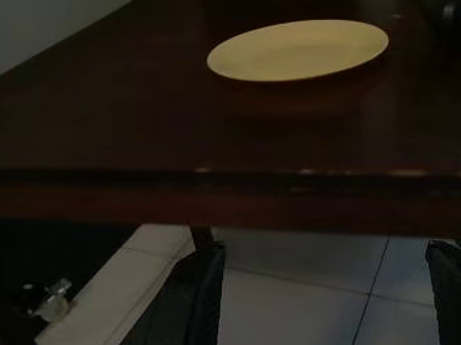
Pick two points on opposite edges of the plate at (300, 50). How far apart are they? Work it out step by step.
Actual span ~ 20.9 cm
Edges: (207, 62), (387, 39)
Span in the image = sqrt((387 - 207)**2 + (62 - 39)**2) = 181 px
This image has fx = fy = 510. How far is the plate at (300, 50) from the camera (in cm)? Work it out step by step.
Distance = focal length * actual span / span in the image = 510 * 20.9 / 181 = 58.9 cm
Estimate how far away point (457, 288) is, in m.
0.090
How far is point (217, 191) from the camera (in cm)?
39.2
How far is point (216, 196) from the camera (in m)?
0.394
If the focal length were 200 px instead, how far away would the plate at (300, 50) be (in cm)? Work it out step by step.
Distance = focal length * actual span / span in the image = 200 * 20.9 / 181 = 23.1 cm
